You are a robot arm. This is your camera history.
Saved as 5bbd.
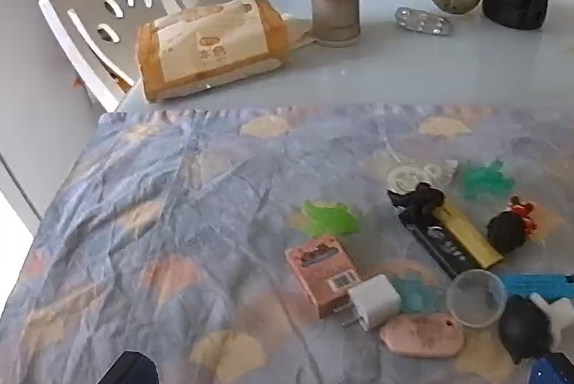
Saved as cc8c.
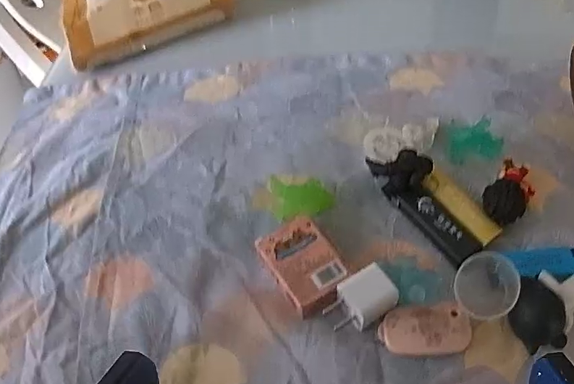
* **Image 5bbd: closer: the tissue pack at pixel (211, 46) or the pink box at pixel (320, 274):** pink box
